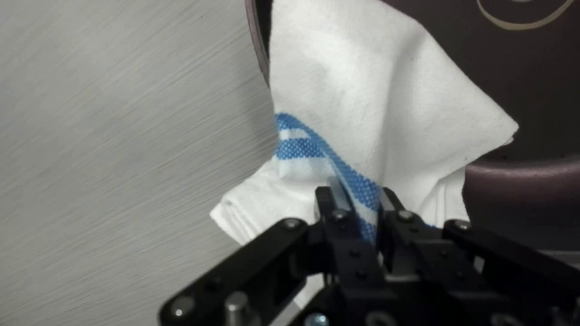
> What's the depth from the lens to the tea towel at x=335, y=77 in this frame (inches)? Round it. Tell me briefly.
6 inches.
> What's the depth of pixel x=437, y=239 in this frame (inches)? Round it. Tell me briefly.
4 inches.
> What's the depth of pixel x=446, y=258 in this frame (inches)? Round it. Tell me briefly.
4 inches.
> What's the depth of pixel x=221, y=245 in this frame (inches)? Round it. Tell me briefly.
12 inches.
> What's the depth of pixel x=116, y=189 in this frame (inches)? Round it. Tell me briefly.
13 inches.
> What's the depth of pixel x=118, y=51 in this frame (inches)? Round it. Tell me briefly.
11 inches.
